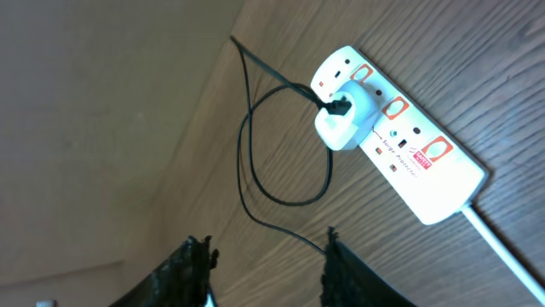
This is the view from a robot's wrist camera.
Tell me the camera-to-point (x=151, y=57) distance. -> about 51.2 centimetres
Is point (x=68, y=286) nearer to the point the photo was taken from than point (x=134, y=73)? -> no
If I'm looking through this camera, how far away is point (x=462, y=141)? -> about 24.8 centimetres
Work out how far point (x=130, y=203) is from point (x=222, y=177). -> about 44.9 centimetres
